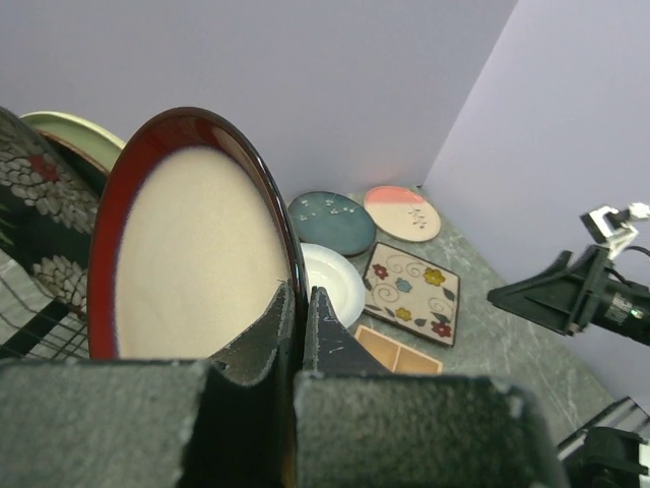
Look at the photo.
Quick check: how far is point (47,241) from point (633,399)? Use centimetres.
My estimate is 105.0 cm.
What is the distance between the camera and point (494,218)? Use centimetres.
99.9 cm from the camera.
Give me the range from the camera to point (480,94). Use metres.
Roughly 0.969 m from the viewpoint.
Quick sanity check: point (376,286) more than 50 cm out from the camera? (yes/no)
Yes.
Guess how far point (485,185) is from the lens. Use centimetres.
I'd estimate 100.3 cm.
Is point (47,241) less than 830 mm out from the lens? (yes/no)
Yes.
